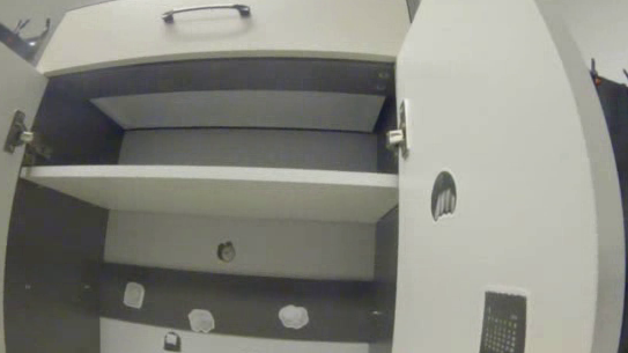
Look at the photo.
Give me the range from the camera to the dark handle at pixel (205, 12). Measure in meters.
0.441 meters
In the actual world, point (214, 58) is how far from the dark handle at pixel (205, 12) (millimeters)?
94 millimeters
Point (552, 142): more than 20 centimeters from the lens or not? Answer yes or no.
No
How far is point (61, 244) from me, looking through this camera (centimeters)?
47.2 centimeters
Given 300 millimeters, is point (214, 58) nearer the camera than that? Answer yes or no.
No
